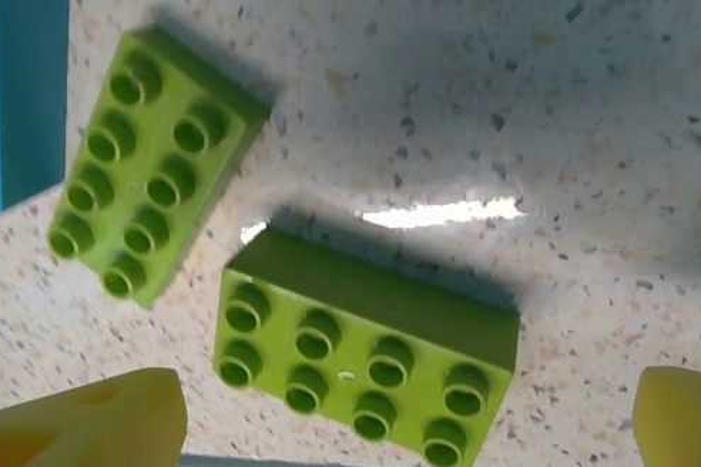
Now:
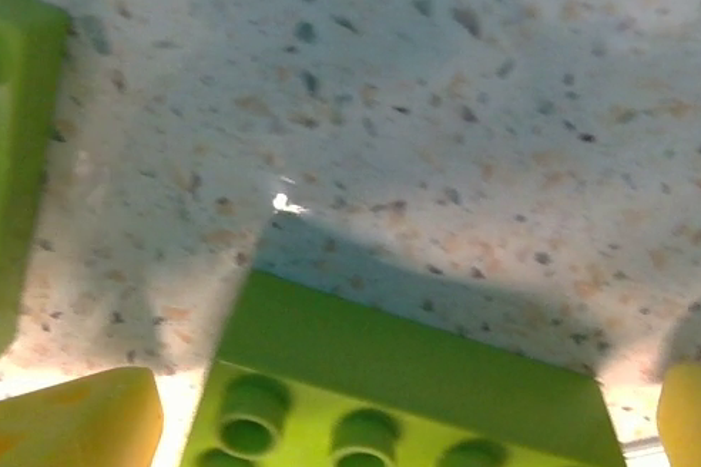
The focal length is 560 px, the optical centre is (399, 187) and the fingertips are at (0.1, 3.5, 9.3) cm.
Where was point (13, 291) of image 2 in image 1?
[182, 257]
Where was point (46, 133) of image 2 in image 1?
[234, 168]
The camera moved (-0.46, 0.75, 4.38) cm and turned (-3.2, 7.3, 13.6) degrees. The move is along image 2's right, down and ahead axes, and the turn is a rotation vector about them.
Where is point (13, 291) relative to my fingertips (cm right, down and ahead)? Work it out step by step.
Same point in image 1: (182, 257)
Lens distortion: small
Corrected for the turn = (182, 257) rotated by (3.2, -7.3, -13.6) degrees = (119, 289)
Disparity in x = 119 − 13 = 106 px
Pixels from centre = 119 − 399 = -280 px
Depth = (focal length × move right − pixels from centre × move ahead) ÷ disparity = (560 × (-0.46) − (-280) × 4.38) ÷ 106 = (-257.6 − (-1226.4)) ÷ 106 = 968.8 ÷ 106 = 9.1 cm
Right of the camera = (x − centre x) × depth ÷ focal length = (13 − 399) × 9.1 ÷ 560 = -6.3 cm
Down from the camera = (y − centre y) × depth ÷ focal length = (291 − 187) × 9.1 ÷ 560 = 1.7 cm
From the fingertips = (right, down, depth) − fingertips = (-6.3, 1.7, 9.1) − (0.1, 3.5, 9.3) = (-6.4, -1.8, -0.2) cm
Between the fingers? no
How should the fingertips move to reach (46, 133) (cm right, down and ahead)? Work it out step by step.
Same point in image 1: (234, 168)
Lens distortion: small
Corrected for the turn = (234, 168) rotated by (3.2, -7.3, -13.6) degrees = (150, 185)
Disparity in x = 150 − 46 = 104 px
Pixels from centre = 150 − 399 = -249 px
Depth = (focal length × move right − pixels from centre × move ahead) ÷ disparity = (560 × (-0.46) − (-249) × 4.38) ÷ 104 = (-257.6 − (-1090.62)) ÷ 104 = 833.02 ÷ 104 = 8.0 cm
Right of the camera = (x − centre x) × depth ÷ focal length = (46 − 399) × 8.0 ÷ 560 = -5.0 cm
Down from the camera = (y − centre y) × depth ÷ focal length = (133 − 187) × 8.0 ÷ 560 = -0.8 cm
From the fingertips = (right, down, depth) − fingertips = (-5.0, -0.8, 8.0) − (0.1, 3.5, 9.3) = (-5.1, -4.3, -1.3) cm
Between the fingers? no
